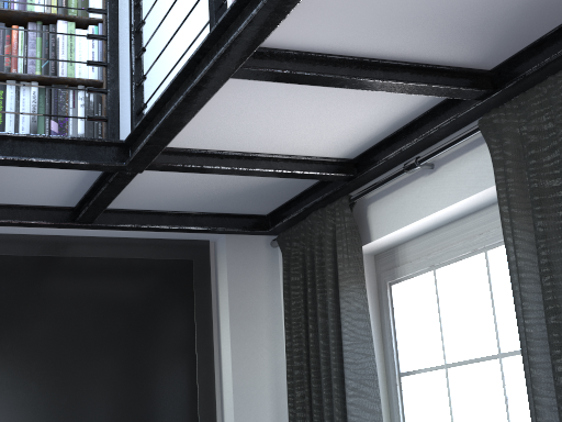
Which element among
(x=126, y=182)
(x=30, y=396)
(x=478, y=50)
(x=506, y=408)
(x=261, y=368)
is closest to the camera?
(x=478, y=50)

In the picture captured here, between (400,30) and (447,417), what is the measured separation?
150cm

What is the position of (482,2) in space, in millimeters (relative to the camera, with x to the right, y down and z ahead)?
(499, -515, 2407)

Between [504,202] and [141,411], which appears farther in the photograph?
[141,411]

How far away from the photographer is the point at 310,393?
385 cm

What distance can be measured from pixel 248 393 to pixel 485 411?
1310 mm

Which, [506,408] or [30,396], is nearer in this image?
[506,408]

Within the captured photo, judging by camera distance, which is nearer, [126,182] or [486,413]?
[486,413]

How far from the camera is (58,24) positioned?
404 centimetres

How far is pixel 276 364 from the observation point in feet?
14.3

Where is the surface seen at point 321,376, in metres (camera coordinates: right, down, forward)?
(0.15, 0.63, 3.81)

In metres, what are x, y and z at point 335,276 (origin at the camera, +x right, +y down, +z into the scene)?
(0.20, 0.24, 3.71)

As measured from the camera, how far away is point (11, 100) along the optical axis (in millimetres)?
3897

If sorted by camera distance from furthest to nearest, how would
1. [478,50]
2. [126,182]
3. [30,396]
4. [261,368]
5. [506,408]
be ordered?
[261,368] > [30,396] > [126,182] > [506,408] > [478,50]

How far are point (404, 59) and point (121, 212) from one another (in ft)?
6.02

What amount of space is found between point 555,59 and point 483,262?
2.86ft

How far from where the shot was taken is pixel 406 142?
132 inches

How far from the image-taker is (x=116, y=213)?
417 centimetres

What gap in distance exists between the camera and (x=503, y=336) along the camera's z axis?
3.16 meters

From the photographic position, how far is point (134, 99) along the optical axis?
10.9ft

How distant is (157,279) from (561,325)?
2230 mm

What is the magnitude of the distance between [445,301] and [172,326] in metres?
1.37

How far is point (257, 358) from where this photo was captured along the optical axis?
4.32 meters
